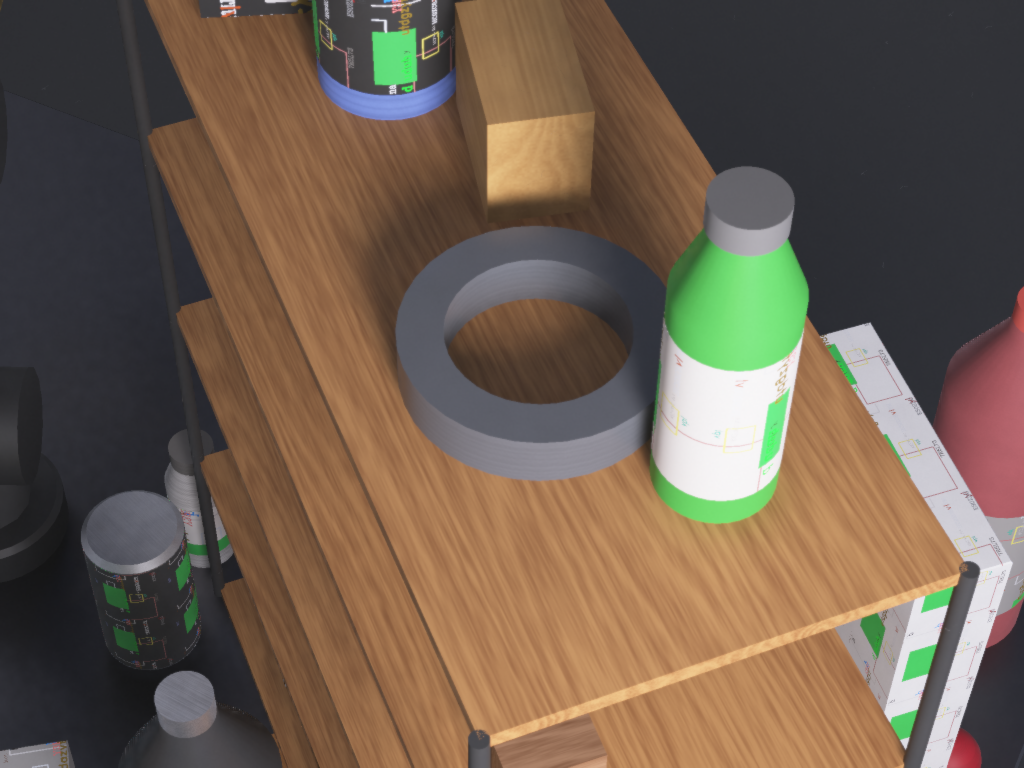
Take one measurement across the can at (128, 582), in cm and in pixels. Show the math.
Real size ≈ 6.4 cm
Edge pixels: (93, 591), (191, 568)
Size in pixels = √((191 − 93)² + (591 − 568)²) = 101 px
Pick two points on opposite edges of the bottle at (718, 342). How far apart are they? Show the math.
Real size ≈ 4.9 cm
Edge pixels: (662, 333), (798, 356)
Size in pixels = √((798 − 662)² + (356 − 333)²) = 138 px
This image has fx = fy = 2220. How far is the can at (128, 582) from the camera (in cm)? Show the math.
Depth = focal length × real size ÷ size in pixels = 2220 × 6.4 ÷ 101 = 140.7 cm
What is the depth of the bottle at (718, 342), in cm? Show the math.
Depth = focal length × real size ÷ size in pixels = 2220 × 4.9 ÷ 138 = 78.8 cm
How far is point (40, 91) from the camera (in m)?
2.923
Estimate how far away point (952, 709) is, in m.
1.321
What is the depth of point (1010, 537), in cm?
141.1
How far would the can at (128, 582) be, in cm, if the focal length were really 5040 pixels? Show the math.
Depth = focal length × real size ÷ size in pixels = 5040 × 6.4 ÷ 101 = 319.4 cm
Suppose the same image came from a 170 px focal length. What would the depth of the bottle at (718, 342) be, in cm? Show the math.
Depth = focal length × real size ÷ size in pixels = 170 × 4.9 ÷ 138 = 6.0 cm
